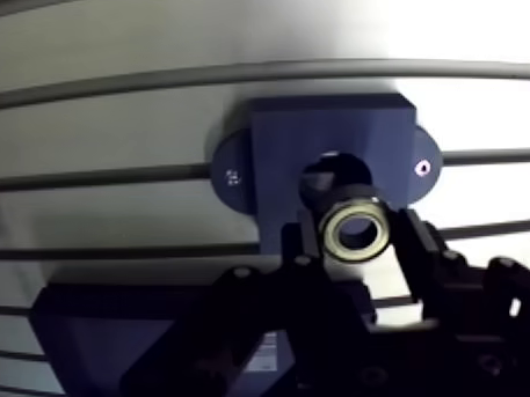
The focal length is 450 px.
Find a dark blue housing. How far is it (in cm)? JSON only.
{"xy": [289, 147], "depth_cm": 19.9}
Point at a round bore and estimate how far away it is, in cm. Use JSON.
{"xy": [333, 173], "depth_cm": 20.1}
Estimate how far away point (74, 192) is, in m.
0.230
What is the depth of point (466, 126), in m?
0.222
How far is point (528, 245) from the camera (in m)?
0.262
